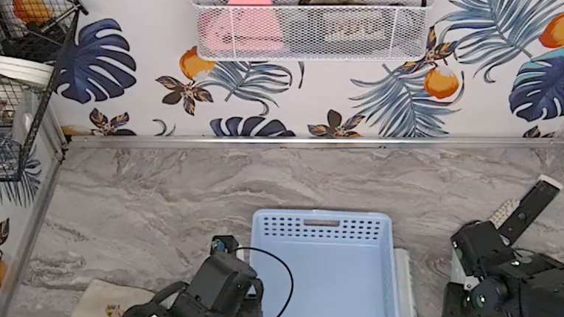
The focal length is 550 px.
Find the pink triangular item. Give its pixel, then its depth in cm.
(247, 23), 88.5 cm
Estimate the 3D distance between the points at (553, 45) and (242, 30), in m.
0.629
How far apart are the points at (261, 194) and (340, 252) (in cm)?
21.5
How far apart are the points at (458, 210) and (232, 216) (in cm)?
46.1
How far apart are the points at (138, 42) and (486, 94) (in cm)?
73.2
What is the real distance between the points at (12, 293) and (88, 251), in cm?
15.7
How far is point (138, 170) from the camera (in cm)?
118.2
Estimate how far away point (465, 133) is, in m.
1.284
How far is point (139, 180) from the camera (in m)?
1.168
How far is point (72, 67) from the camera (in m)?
1.130
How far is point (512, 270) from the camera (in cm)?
67.1
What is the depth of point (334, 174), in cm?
118.3
